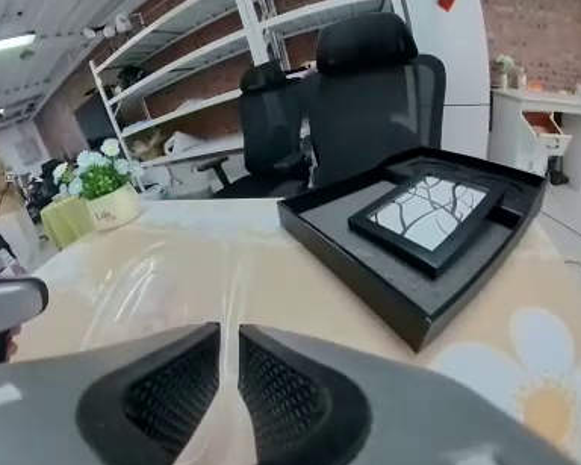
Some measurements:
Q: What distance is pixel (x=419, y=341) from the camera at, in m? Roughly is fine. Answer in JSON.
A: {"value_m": 0.15}
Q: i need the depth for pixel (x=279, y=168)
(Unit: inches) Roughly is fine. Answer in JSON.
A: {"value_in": 39}
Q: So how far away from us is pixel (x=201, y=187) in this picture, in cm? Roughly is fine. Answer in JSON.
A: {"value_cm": 192}
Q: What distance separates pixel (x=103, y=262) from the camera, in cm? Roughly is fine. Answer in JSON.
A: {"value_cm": 30}
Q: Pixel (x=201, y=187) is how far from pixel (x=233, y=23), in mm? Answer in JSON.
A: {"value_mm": 1665}
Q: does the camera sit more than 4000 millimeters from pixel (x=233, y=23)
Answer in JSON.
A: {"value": false}
